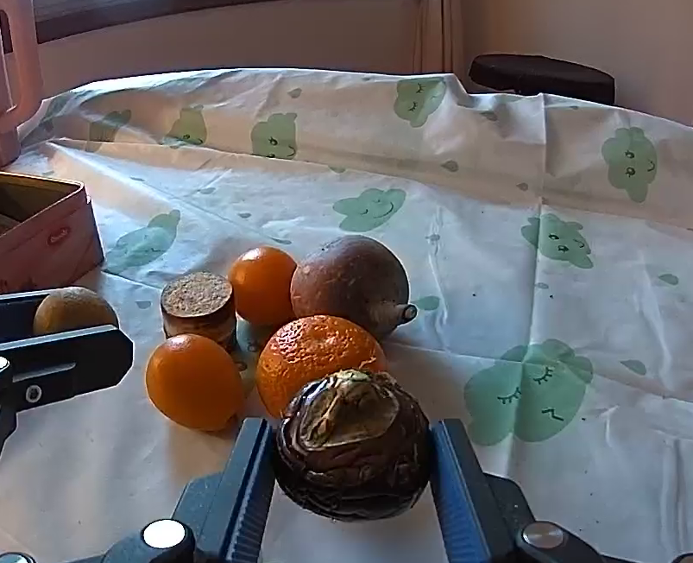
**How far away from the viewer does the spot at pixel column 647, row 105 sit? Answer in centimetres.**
~202.0 centimetres

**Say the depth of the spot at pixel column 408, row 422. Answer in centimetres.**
~11.2 centimetres

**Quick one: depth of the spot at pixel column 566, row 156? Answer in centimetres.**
~36.3 centimetres

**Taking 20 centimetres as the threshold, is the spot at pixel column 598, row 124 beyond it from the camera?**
yes

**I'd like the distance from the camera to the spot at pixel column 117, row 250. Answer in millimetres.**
~311 millimetres

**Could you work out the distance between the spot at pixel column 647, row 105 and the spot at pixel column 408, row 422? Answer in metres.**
~2.475 metres

